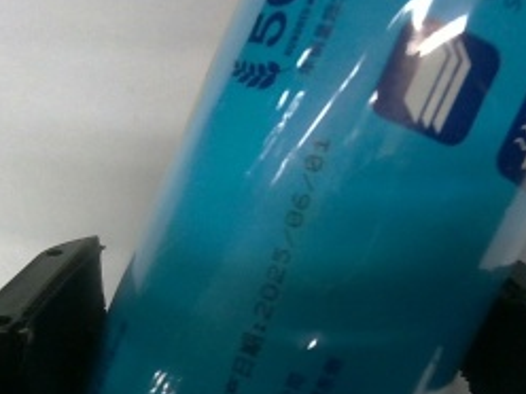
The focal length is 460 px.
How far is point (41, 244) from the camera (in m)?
0.136
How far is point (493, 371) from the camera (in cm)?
7.8
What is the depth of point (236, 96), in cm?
6.0
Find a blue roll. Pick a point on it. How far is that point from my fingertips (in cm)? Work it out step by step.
Where the fingertips would meet: at (260, 282), depth ≈ 11.2 cm
Blue roll: at (325, 257), depth ≈ 5.7 cm
Forward = object depth - fingertip depth = 5.7 - 11.2 = -5.5 cm
Right of the fingertips ≈ 0.4 cm
Down from the fingertips ≈ -0.7 cm
Straight-line distance = √(forward² + right² + down²) = √((-5.5)² + 0.4² + (-0.7)²) = 5.6 cm
